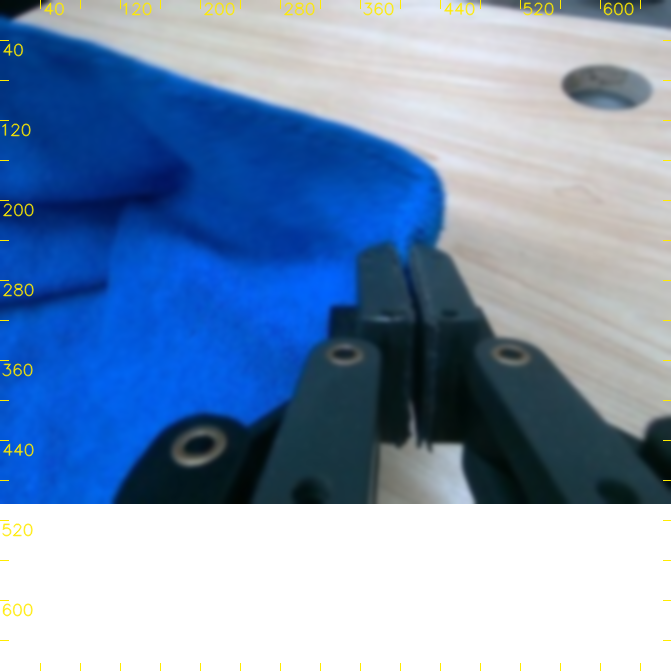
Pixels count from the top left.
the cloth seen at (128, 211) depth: 21.8 cm.
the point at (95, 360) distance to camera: 18.6 cm.
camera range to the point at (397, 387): 7.9 cm.
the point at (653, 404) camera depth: 14.8 cm.
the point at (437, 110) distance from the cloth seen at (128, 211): 18.1 cm.
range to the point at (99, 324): 19.7 cm.
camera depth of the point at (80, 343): 19.3 cm.
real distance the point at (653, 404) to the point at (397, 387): 12.3 cm.
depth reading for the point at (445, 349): 7.4 cm.
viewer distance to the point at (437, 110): 27.4 cm.
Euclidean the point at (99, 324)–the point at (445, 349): 17.1 cm.
